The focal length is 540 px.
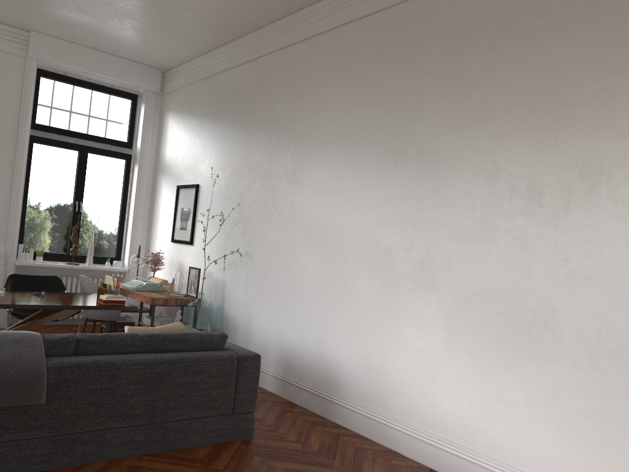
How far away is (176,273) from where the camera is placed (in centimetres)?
758

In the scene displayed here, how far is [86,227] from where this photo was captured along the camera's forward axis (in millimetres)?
8212

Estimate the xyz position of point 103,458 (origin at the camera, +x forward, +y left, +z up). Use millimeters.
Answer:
(3485, 1350, -1349)

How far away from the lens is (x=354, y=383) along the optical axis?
4682mm

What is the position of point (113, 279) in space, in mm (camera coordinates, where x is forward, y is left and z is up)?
(5437, 2008, -320)

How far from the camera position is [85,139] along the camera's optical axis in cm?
809

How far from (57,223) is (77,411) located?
17.4 feet

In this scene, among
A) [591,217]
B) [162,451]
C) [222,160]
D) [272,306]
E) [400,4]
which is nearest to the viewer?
[591,217]

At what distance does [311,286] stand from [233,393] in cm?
149

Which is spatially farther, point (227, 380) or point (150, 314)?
point (150, 314)

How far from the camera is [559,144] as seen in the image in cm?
344

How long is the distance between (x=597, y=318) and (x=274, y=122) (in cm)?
393

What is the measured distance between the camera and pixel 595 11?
3.33 meters

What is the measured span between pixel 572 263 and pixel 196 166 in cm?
529

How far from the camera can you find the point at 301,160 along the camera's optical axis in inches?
218

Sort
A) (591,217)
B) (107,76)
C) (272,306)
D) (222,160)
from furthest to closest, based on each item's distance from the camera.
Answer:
(107,76) > (222,160) > (272,306) > (591,217)

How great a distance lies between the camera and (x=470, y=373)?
3799 mm

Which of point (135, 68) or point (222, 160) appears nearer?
point (222, 160)

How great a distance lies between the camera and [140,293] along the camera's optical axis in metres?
6.59

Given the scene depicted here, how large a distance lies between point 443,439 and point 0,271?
20.1ft

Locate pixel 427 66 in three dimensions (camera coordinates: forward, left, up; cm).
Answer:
(434, -90, 145)

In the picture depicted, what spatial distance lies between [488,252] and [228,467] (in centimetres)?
227

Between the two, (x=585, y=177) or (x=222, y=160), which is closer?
(x=585, y=177)
